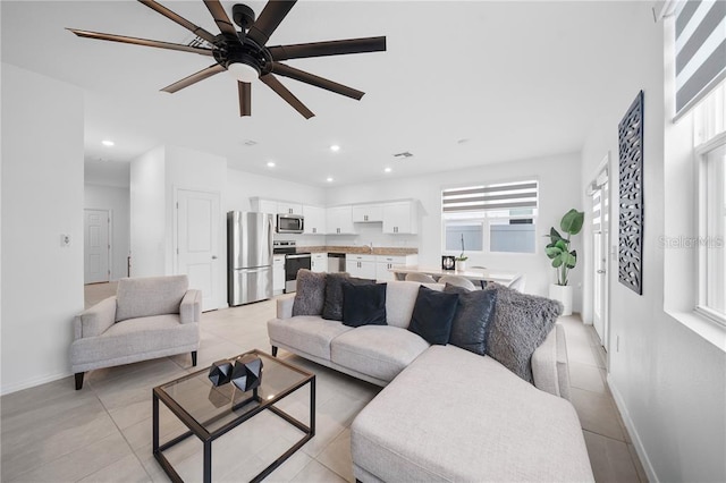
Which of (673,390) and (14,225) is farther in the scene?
(14,225)

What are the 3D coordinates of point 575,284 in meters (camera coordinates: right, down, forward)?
(3.41, 0.68, 4.40)

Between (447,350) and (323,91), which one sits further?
(323,91)

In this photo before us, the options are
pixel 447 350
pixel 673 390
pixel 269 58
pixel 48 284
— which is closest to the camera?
pixel 673 390

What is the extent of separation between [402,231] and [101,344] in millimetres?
4948

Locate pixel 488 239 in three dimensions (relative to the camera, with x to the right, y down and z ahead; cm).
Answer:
(241, -3, 528)

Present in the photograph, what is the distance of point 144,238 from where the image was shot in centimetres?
458

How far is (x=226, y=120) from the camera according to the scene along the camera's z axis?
10.7 feet

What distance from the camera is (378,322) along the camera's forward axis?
99.7 inches

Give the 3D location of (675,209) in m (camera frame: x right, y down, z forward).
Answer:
(1.46, -0.15, 1.28)

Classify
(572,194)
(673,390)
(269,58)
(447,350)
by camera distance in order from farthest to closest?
(572,194), (447,350), (269,58), (673,390)

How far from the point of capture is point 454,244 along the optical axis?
18.8ft

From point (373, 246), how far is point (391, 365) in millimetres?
4905

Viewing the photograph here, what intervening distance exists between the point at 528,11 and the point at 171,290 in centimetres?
383

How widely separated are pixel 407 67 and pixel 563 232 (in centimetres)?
398

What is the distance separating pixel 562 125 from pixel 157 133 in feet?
17.1

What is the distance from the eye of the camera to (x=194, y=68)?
228cm

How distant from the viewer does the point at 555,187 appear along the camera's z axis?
459 centimetres

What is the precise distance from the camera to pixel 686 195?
1.27 meters

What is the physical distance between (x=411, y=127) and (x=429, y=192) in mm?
2637

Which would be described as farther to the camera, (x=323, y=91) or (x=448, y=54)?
(x=323, y=91)

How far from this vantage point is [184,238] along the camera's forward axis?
4273mm

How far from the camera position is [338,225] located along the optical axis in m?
7.04
